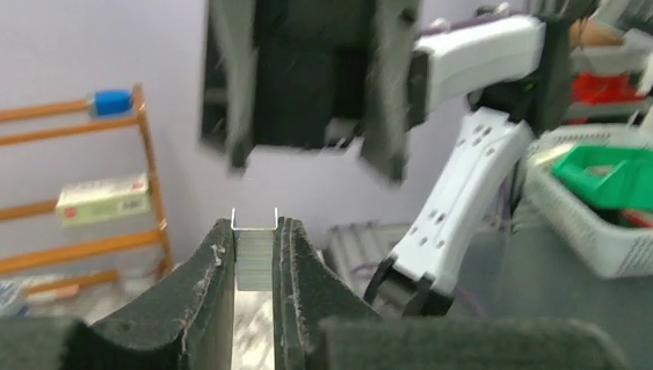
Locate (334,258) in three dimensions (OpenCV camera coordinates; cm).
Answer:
(1.1, 11.7, 81.7)

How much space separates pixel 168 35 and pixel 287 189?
0.306 metres

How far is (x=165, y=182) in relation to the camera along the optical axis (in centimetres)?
78.3

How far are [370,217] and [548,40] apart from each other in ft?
1.520

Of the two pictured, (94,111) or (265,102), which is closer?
(265,102)

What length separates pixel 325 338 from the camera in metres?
0.039

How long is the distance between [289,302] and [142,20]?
68.0 centimetres

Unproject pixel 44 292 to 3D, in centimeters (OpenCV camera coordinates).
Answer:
(-40.9, 15.7, 69.8)

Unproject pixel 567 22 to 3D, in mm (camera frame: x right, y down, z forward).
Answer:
(228, -154, 489)

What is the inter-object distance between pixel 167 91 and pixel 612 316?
683 mm

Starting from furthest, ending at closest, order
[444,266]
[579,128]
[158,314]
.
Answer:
[579,128], [444,266], [158,314]

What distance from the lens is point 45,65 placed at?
0.667 metres

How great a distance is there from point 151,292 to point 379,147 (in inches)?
4.69

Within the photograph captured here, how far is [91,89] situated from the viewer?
0.695 metres

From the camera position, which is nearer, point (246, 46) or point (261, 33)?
point (246, 46)

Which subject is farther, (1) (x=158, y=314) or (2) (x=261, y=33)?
(2) (x=261, y=33)

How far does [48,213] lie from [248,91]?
58.6 cm

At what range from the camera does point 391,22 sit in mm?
208

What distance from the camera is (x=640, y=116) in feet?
4.853

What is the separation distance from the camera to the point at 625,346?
0.649m

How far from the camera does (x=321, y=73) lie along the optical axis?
23.8 cm

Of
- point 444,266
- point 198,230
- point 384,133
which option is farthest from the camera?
point 198,230

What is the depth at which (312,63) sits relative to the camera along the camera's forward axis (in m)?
0.237
